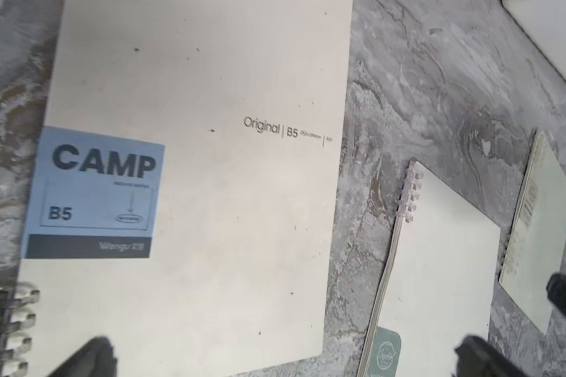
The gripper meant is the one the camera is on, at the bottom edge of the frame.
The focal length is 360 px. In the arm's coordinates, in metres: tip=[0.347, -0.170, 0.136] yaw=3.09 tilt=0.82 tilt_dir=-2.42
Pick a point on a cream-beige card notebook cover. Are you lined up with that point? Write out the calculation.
Cream-beige card notebook cover: pixel (176, 242)
Spot straight below the gripper: (151, 270)
Gap right in the image ≈ 0.012 m
Gap up in the image ≈ 0.013 m
Image right, in the arm's axes = (cos(yaw), sin(yaw)) = (cos(3.09), sin(3.09)) = (-0.999, 0.052)
Image up, in the arm's axes = (-sin(yaw), cos(yaw)) = (-0.052, -0.999)
Move = gap right × image right + gap up × image up = 0.012 × (-0.999, 0.052) + 0.013 × (-0.052, -0.999) = (-0.013, -0.012) m
Goal = tip + move = (0.347, -0.170) + (-0.013, -0.012) = (0.334, -0.182) m
Length of the move = √((-0.013)² + (-0.012)²) = 0.018 m
Lined up (within 0.02 m)? 0.018 < 0.02, so yes
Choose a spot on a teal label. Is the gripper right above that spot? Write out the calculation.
Teal label: pixel (380, 374)
Spot straight below the gripper: (151, 270)
Gap right in the image ≈ 0.186 m
Gap up in the image ≈ -0.105 m
Image right, in the arm's axes = (cos(yaw), sin(yaw)) = (cos(3.09), sin(3.09)) = (-0.999, 0.052)
Image up, in the arm's axes = (-sin(yaw), cos(yaw)) = (-0.052, -0.999)
Move = gap right × image right + gap up × image up = 0.186 × (-0.999, 0.052) + (-0.105) × (-0.052, -0.999) = (-0.180, 0.115) m
Goal = tip + move = (0.347, -0.170) + (-0.180, 0.115) = (0.167, -0.055) m
Length of the move = √((-0.180)² + 0.115²) = 0.214 m
Lined up (within 0.02 m)? 0.214 ≥ 0.02, so no
